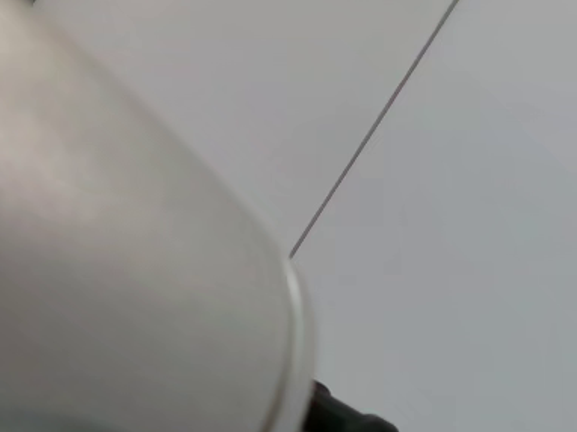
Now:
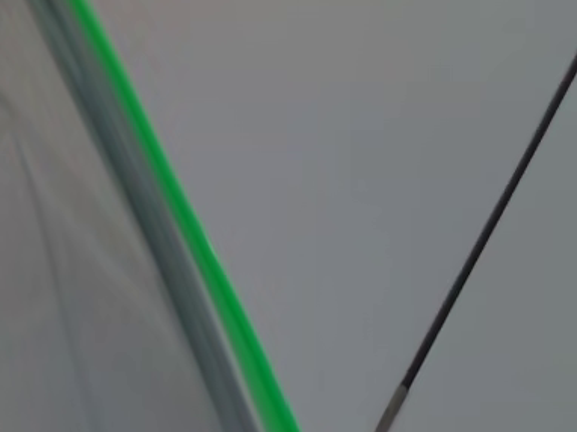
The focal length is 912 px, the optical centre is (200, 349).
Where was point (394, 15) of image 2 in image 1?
out of view
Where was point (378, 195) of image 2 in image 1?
out of view
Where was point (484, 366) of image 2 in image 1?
out of view
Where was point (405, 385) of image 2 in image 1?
out of view
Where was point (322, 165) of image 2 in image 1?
out of view
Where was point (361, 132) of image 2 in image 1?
out of view
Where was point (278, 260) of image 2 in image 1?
out of view
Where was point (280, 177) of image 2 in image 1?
out of view
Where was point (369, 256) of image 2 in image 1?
out of view
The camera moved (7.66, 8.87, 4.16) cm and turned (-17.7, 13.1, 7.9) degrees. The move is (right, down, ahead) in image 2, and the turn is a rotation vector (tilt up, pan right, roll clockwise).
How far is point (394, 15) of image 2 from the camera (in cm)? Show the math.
In image 1: out of view, so can't triangulate
Depth ≈ 38.2 cm
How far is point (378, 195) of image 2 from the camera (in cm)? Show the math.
In image 1: out of view, so can't triangulate
Depth ≈ 38.3 cm
